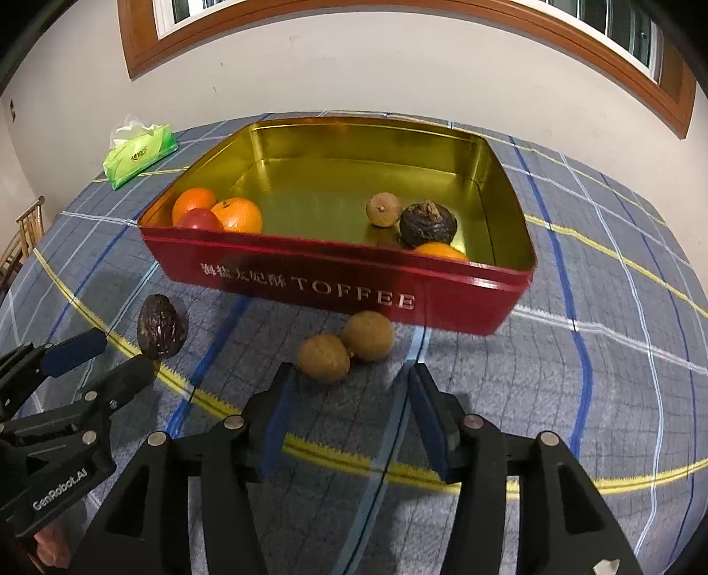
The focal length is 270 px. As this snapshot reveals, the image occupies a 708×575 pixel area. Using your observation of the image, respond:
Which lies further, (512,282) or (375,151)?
(375,151)

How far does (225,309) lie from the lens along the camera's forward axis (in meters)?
0.15

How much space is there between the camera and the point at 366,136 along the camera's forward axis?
8.97 inches

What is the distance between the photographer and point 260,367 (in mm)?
132

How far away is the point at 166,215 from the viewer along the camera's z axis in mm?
162

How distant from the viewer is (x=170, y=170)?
29.9 cm

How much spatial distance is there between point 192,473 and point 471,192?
0.27 meters

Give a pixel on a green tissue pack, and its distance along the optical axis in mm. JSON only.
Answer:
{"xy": [140, 155], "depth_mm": 298}

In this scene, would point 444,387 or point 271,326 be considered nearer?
point 444,387

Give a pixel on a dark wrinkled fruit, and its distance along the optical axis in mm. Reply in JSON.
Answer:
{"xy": [427, 224], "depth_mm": 159}

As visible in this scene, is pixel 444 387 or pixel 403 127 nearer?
pixel 444 387

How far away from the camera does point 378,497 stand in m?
0.10

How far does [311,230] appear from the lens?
0.626 ft

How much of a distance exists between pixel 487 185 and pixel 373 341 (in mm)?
172

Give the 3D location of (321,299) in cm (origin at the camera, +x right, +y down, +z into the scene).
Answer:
(-1.6, 0.0, 14.4)

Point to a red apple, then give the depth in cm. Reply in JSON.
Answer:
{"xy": [199, 219], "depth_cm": 13.5}

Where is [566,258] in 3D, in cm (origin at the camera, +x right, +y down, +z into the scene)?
(17.9, -3.5, 17.4)

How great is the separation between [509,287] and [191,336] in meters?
0.17

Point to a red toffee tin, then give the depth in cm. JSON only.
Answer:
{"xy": [336, 283], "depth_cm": 13.0}

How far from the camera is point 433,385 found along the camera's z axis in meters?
0.10

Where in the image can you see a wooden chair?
(22, 239)

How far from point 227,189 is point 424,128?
195 mm

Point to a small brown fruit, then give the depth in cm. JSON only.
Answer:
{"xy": [383, 210], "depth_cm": 17.2}
